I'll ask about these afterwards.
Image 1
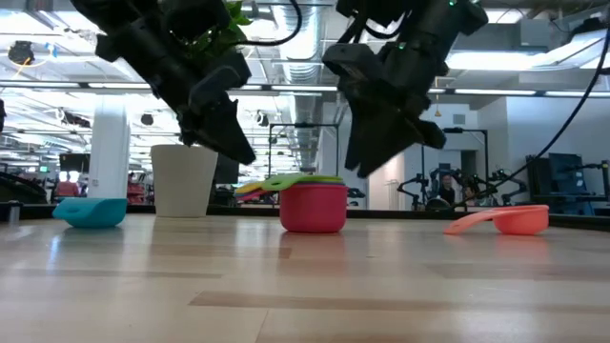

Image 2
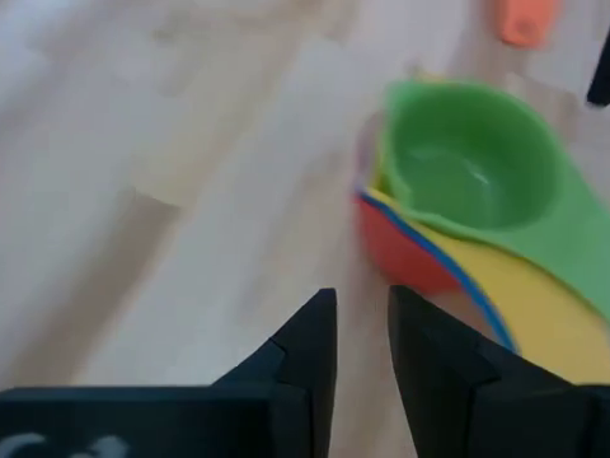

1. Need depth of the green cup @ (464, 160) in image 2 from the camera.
0.191 m
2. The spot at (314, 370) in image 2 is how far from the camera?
0.063 m
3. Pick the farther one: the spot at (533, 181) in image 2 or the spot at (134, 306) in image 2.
the spot at (134, 306) in image 2
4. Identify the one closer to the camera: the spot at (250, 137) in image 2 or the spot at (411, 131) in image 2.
the spot at (411, 131) in image 2
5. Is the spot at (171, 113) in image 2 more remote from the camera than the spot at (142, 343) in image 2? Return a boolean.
true
